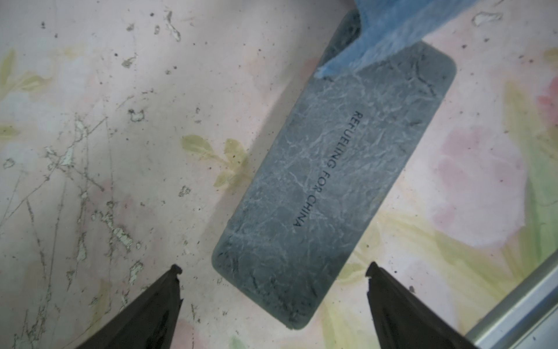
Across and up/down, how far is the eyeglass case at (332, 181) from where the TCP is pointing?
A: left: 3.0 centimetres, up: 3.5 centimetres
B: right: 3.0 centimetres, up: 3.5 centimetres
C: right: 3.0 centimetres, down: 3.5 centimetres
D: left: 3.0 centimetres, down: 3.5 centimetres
B: right: 3.0 centimetres, up: 3.5 centimetres

